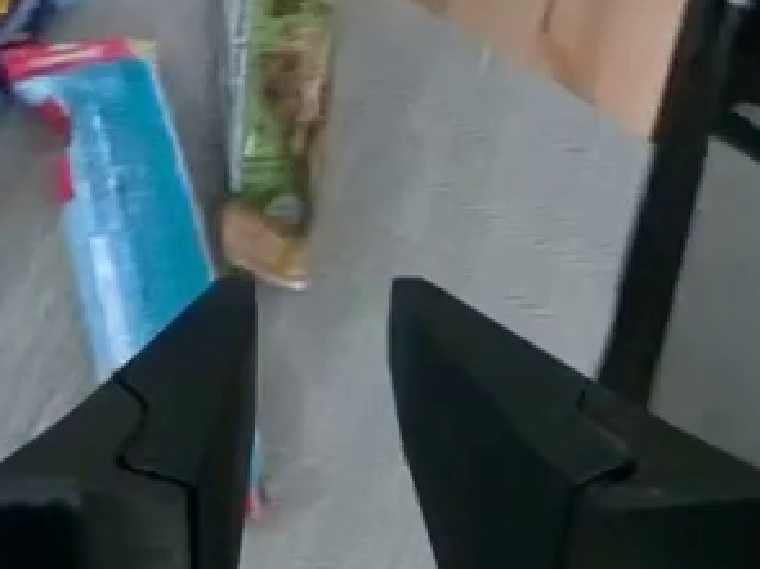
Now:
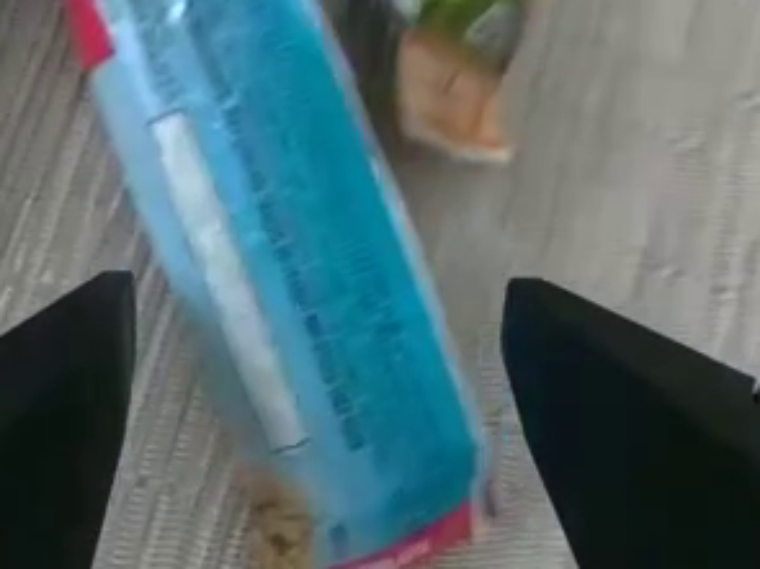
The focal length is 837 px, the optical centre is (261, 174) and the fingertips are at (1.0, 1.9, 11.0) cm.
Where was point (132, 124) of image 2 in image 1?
[79, 235]
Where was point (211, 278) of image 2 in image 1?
[110, 325]
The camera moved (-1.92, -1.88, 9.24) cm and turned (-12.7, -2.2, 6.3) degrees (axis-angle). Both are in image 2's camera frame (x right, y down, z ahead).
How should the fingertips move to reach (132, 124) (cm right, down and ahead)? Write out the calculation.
In image 1: (79, 235)
Lens distortion: small
With the camera's turn undone = (79, 235) rotated by (12.7, 2.2, -6.3) degrees = (109, 67)
Parallax in y = 67 − 124 = -57 px
Pixels from centre = 67 − 174 = -107 px
Depth = (focal length × move down − pixels from centre × move ahead) ÷ parallax = (837 × (-1.88) − (-107) × 9.24) ÷ (-57) = (-1573.56 − (-988.68)) ÷ (-57) = -584.88 ÷ (-57) = 10.3 cm
Right of the camera = (x − centre x) × depth ÷ focal length = (132 − 261) × 10.3 ÷ 837 = -1.6 cm
Down from the camera = (y − centre y) × depth ÷ focal length = (124 − 174) × 10.3 ÷ 837 = -0.6 cm
Offset = (right, down, depth) − fingertips = (-1.6, -0.6, 10.3) − (1.0, 1.9, 11.0) = (-2.6, -2.5, -0.7) cm
Would the fingertips close on that exact spot? no
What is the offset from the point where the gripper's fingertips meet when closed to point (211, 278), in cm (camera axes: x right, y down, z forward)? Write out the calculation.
In image 1: (110, 325)
Lens distortion: small
With the camera's turn undone = (110, 325) rotated by (12.7, 2.2, -6.3) degrees = (152, 151)
Parallax in y = 151 − 278 = -127 px
Pixels from centre = 151 − 174 = -23 px
Depth = (focal length × move down − pixels from centre × move ahead) ÷ parallax = (837 × (-1.88) − (-23) × 9.24) ÷ (-127) = (-1573.56 − (-212.52)) ÷ (-127) = -1361.04 ÷ (-127) = 10.7 cm
Right of the camera = (x − centre x) × depth ÷ focal length = (211 − 261) × 10.7 ÷ 837 = -0.6 cm
Down from the camera = (y − centre y) × depth ÷ focal length = (278 − 174) × 10.7 ÷ 837 = 1.3 cm
Offset = (right, down, depth) − fingertips = (-0.6, 1.3, 10.7) − (1.0, 1.9, 11.0) = (-1.6, -0.6, -0.3) cm
Would the fingertips close on that exact spot? yes
